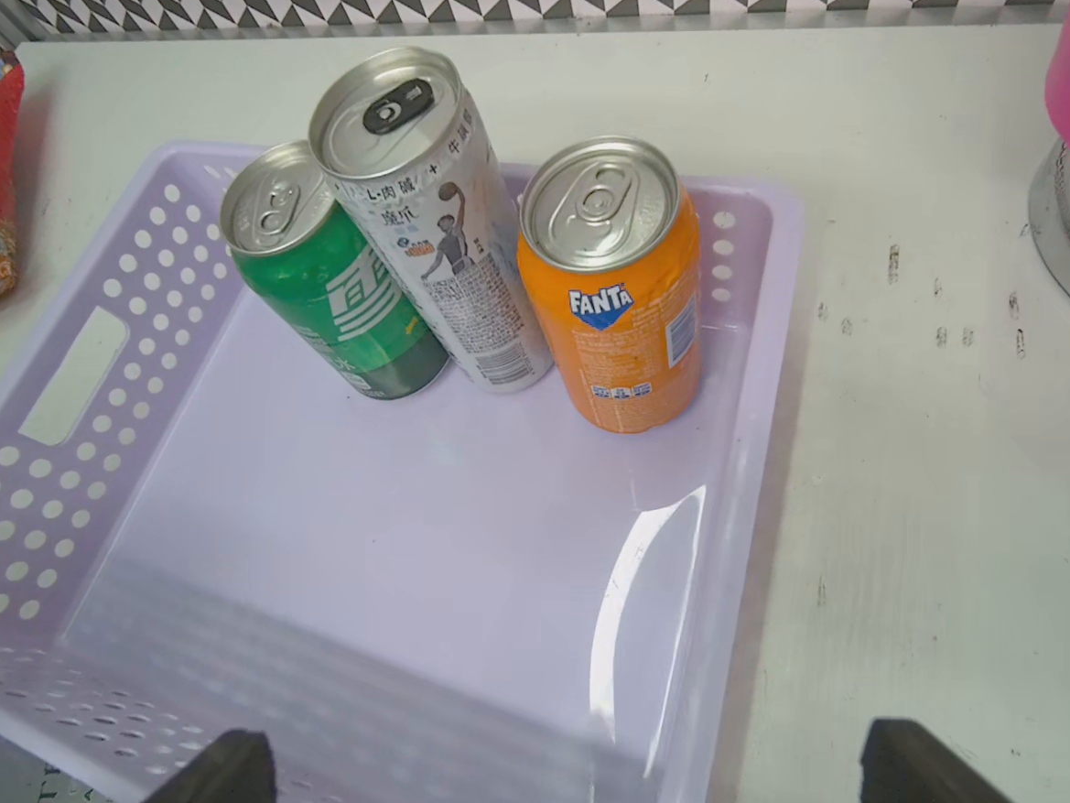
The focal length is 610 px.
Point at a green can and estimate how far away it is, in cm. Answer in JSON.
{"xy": [308, 262], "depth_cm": 23.7}
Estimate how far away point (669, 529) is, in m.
0.272
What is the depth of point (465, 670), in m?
0.266
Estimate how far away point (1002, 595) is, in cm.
23.6
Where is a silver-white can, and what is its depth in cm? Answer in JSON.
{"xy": [400, 139], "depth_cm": 19.6}
